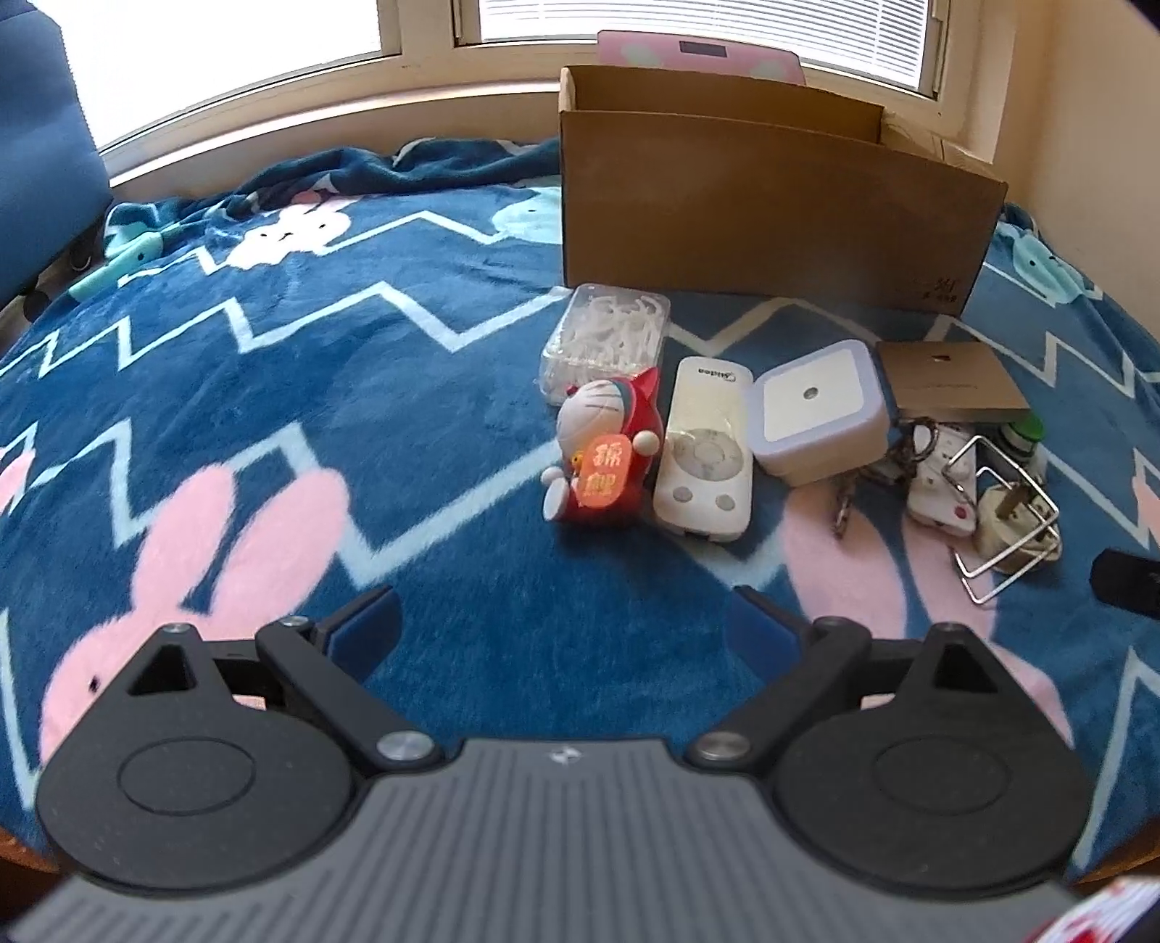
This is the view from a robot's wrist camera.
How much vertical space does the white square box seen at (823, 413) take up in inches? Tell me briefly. Its top is 2.1 inches up.
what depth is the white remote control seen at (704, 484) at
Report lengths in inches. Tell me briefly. Somewhere near 8.7 inches.
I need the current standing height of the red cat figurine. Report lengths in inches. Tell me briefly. I'd say 1.6 inches.
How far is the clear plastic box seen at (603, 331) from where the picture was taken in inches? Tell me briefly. 10.9 inches from the camera.
